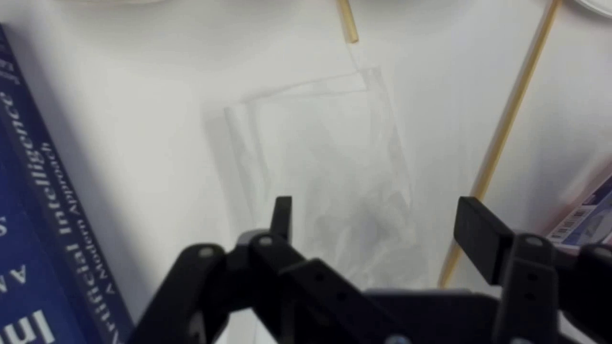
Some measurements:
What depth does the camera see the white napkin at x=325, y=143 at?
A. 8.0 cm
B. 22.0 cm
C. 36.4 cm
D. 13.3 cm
B
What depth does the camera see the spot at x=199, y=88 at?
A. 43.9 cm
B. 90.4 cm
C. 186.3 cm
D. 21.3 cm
D
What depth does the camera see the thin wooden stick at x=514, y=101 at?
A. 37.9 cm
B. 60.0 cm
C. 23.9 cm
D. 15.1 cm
C
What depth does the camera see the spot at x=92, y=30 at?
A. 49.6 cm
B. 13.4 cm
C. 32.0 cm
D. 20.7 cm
D
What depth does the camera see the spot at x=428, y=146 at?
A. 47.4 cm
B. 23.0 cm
B
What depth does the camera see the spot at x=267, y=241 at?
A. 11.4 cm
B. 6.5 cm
A
